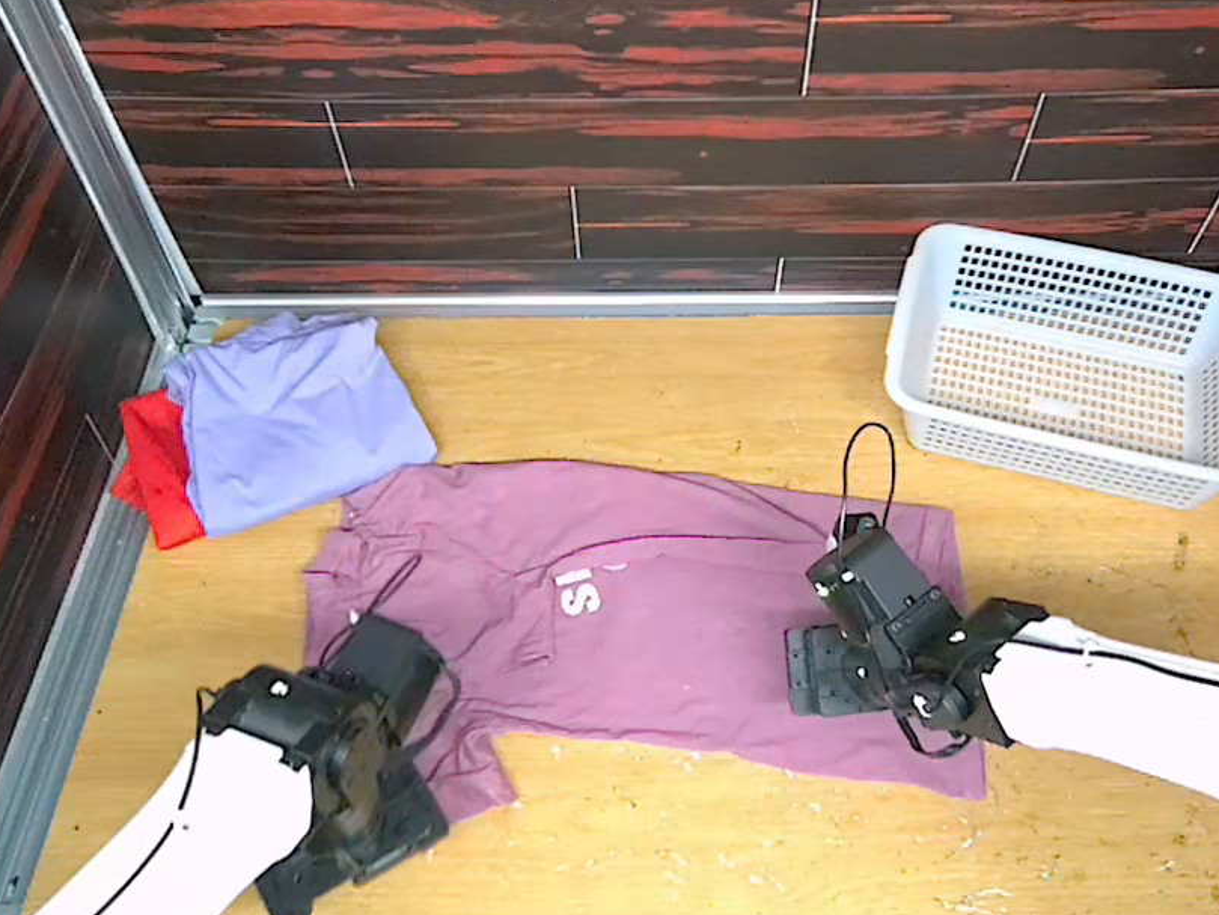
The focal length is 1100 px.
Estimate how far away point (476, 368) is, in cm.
118.1
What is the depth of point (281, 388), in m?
1.075
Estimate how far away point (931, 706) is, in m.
0.659
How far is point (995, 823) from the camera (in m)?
0.879
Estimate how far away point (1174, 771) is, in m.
0.545
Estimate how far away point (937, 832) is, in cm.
87.1
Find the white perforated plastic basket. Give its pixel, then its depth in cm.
(1111, 373), 115.9 cm
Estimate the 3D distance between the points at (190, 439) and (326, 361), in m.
0.143
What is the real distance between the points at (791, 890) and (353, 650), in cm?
39.9
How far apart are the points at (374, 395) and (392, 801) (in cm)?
45.1
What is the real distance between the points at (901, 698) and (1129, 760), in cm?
14.1
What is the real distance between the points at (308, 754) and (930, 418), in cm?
66.2
